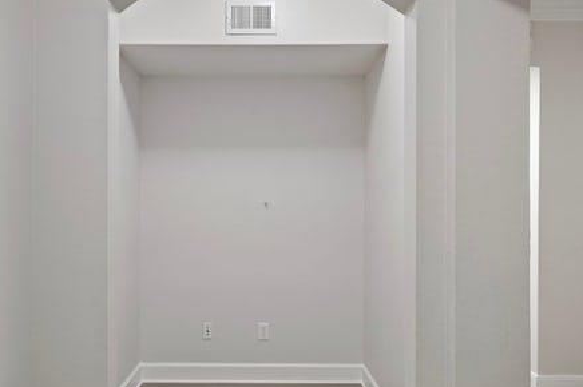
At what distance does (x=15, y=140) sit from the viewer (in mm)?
1982

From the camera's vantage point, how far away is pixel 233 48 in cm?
371

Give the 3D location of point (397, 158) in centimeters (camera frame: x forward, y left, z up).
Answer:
(324, -58, 19)

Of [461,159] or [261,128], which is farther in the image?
[261,128]

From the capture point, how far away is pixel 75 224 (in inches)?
83.6

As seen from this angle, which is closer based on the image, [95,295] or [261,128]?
[95,295]

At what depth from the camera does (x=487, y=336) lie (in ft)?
6.87

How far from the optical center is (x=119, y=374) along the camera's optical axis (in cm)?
367

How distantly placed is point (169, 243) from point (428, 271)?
2.67 m

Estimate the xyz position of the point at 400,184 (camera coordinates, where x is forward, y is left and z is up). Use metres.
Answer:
(3.14, -0.58, 0.04)

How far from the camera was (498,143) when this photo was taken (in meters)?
2.13

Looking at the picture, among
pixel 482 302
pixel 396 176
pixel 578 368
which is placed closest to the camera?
pixel 482 302

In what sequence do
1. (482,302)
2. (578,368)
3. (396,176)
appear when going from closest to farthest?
(482,302) < (396,176) < (578,368)

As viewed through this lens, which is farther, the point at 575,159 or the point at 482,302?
the point at 575,159

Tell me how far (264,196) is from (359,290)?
103 cm

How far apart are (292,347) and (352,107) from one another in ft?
6.26

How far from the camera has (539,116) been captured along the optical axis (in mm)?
4191

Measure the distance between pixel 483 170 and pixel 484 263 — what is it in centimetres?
33

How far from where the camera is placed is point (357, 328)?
4.46 meters

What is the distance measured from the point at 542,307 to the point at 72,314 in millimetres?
3316

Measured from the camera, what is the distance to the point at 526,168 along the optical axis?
213cm

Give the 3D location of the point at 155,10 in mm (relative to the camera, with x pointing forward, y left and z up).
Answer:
(3613, 849, 1147)

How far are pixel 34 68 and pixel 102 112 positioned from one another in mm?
302
